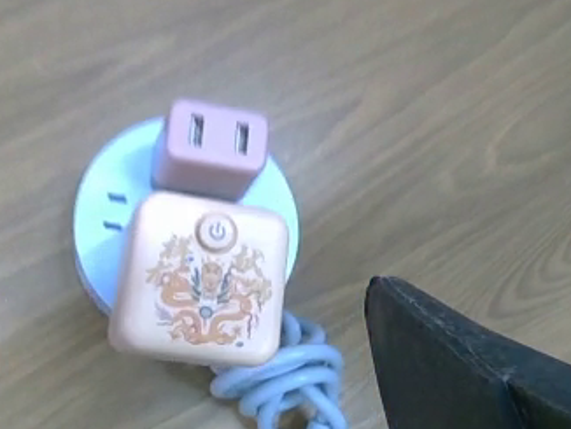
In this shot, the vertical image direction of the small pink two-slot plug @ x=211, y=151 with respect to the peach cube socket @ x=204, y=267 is up.
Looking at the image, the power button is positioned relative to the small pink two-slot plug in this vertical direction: down.
